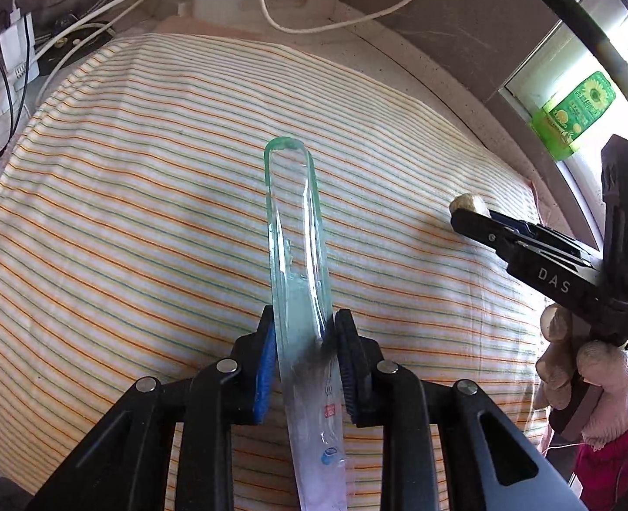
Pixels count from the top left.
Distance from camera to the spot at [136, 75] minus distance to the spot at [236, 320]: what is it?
Taking the spot at [236, 320] as the reference, the spot at [136, 75] is farther away by 0.025 m.
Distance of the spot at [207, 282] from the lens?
The range from the camera to the spot at [207, 282] is 0.127 m.
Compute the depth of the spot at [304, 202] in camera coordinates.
The scene depth at the spot at [304, 202] is 0.103 m.
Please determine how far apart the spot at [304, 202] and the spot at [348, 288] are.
The spot at [348, 288] lies at a distance from the spot at [304, 202] of about 0.062 m.
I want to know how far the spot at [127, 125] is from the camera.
In camera coordinates, the spot at [127, 125] has a depth of 0.137 m.
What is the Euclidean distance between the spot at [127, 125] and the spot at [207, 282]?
The distance separating the spot at [127, 125] and the spot at [207, 282] is roughly 0.130 m.
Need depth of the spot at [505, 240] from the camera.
The distance between the lens and the spot at [505, 240] is 0.125 m.
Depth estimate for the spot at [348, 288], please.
Relative to the camera, the spot at [348, 288] sits at a depth of 0.146 m.
